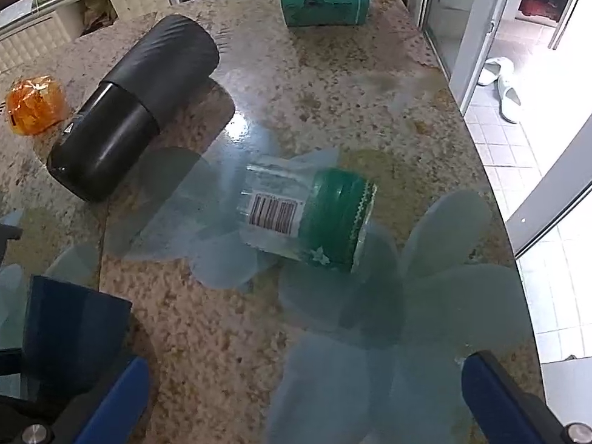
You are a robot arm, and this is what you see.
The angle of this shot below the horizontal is 63 degrees.
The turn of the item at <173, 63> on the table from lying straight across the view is 60 degrees.
